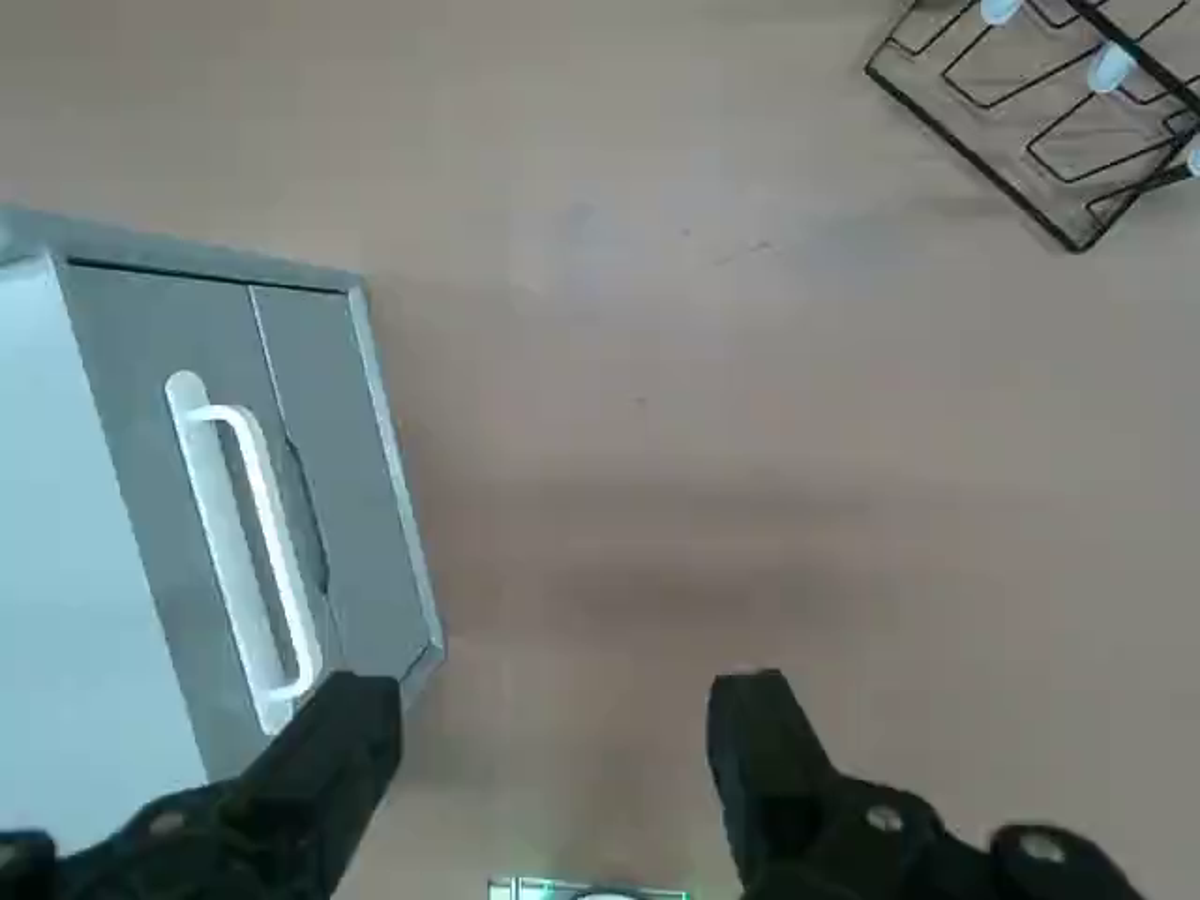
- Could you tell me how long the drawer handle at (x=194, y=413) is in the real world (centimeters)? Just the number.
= 17
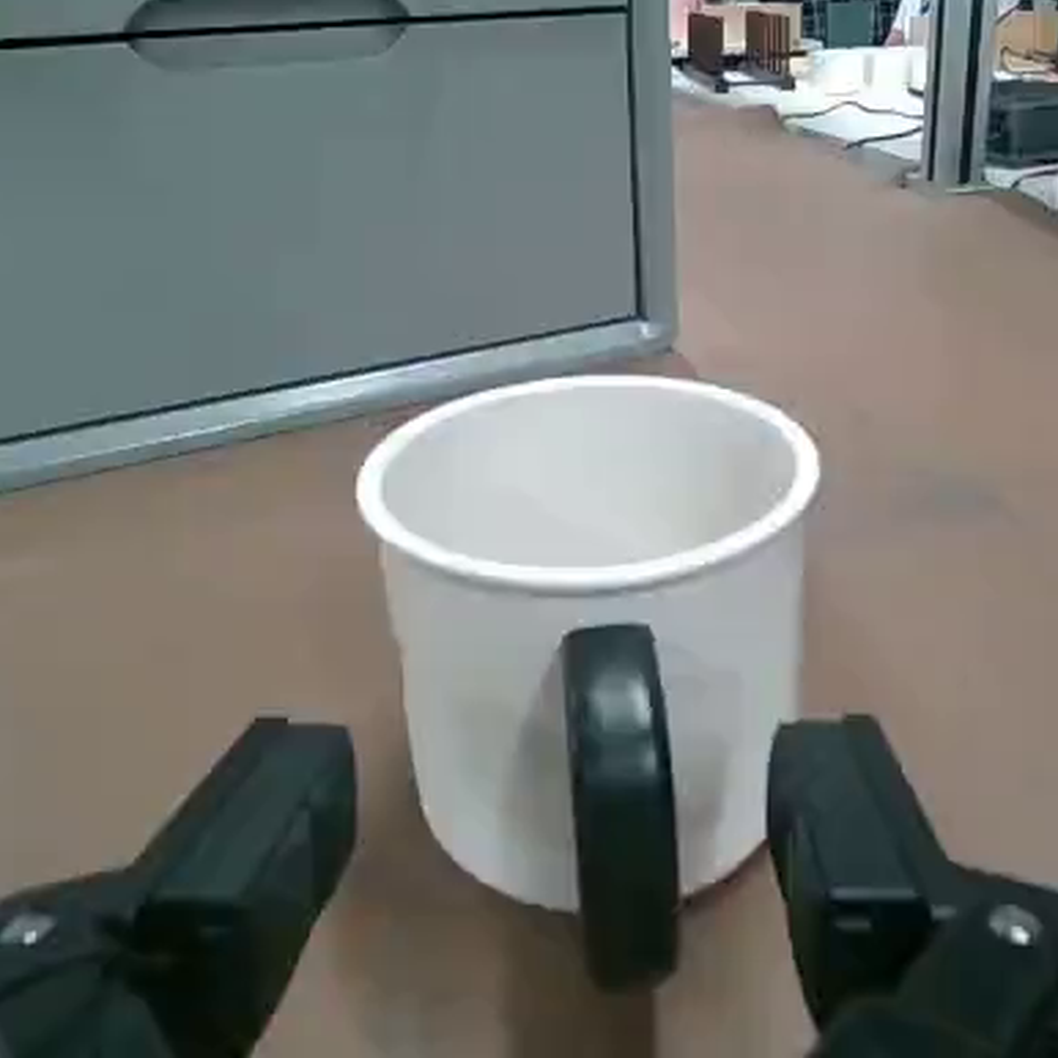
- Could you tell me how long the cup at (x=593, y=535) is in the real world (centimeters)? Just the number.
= 12
